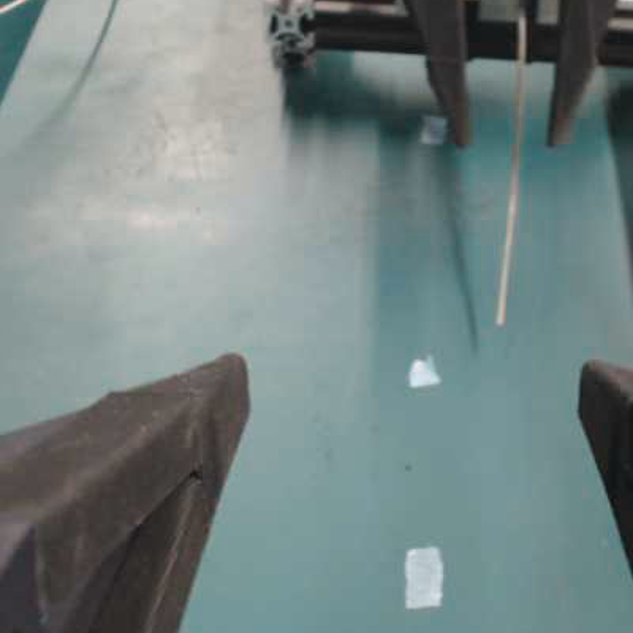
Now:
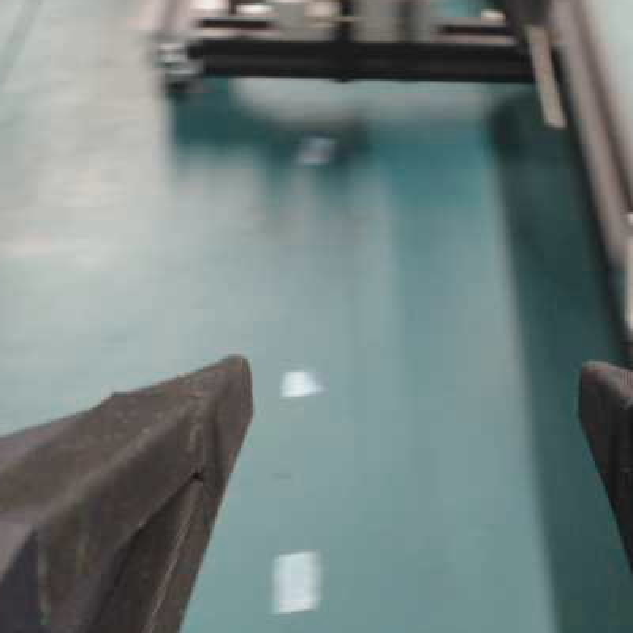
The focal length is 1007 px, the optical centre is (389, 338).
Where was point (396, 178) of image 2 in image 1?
[516, 163]
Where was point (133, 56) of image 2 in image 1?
[248, 24]
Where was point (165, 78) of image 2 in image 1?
[279, 50]
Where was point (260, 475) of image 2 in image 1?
[380, 466]
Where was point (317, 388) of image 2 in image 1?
[437, 378]
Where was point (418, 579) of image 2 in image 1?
[541, 584]
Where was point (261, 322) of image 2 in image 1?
[380, 307]
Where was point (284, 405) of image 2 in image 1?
[403, 395]
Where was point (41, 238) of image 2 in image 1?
[159, 209]
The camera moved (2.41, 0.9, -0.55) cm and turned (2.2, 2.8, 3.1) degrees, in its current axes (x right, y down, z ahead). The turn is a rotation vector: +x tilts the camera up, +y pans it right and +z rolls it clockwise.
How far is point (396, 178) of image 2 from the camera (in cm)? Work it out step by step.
Match in image 1: (516, 163)
Lens distortion: small
With the camera's turn undone = (516, 163) rotated by (-2.2, -2.8, -3.1) degrees = (457, 198)
Disparity in x = 457 − 396 = 61 px
Pixels from centre = 457 − 389 = 68 px
Depth = (focal length × move right − pixels from centre × move ahead) / disparity = (1007 × 2.41 − 68 × (-0.55)) / 61 = (2426.87 − (-37.4)) / 61 = 2464.27 / 61 = 40.4 cm
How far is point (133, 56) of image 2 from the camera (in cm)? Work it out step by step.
Match in image 1: (248, 24)
Lens distortion: small
With the camera's turn undone = (248, 24) rotated by (-2.2, -2.8, -3.1) degrees = (184, 73)
Disparity in x = 184 − 133 = 51 px
Pixels from centre = 184 − 389 = -205 px
Depth = (focal length × move right − pixels from centre × move ahead) / disparity = (1007 × 2.41 − (-205) × (-0.55)) / 51 = (2426.87 − 112.75) / 51 = 2314.12 / 51 = 45.4 cm
